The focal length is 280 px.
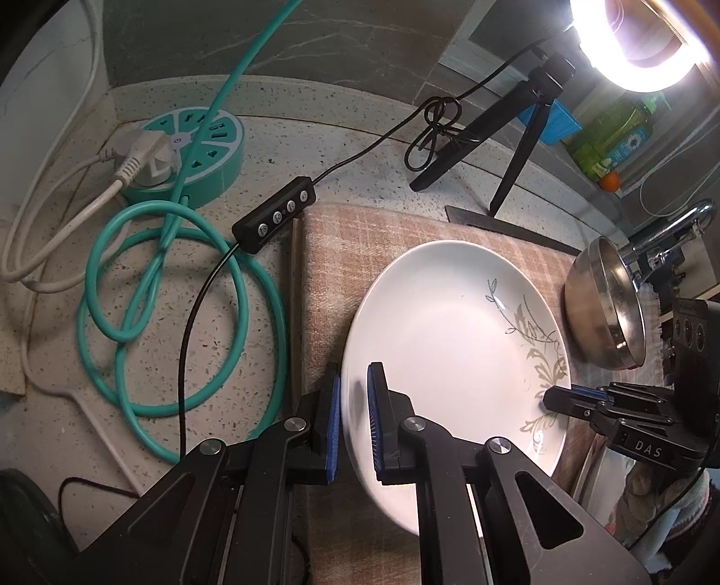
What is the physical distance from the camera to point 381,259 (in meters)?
0.177

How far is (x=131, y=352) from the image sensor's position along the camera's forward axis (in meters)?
0.131

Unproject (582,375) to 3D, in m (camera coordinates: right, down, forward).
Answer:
(0.244, 0.083, 0.213)

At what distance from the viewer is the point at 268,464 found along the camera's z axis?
61 millimetres

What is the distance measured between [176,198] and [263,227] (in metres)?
0.068

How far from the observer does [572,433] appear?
0.606 ft

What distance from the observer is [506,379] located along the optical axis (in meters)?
0.172

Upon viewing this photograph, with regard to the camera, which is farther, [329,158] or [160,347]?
[329,158]

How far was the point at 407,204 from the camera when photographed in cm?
25.2

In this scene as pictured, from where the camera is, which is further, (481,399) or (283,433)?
(481,399)

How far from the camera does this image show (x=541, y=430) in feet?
0.498

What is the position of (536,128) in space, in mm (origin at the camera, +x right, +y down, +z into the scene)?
(168, -157, 178)

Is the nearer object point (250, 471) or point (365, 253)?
point (250, 471)

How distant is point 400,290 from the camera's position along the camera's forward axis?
0.152 meters

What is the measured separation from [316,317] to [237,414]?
0.254ft

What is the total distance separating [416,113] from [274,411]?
0.244 metres

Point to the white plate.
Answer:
(450, 356)
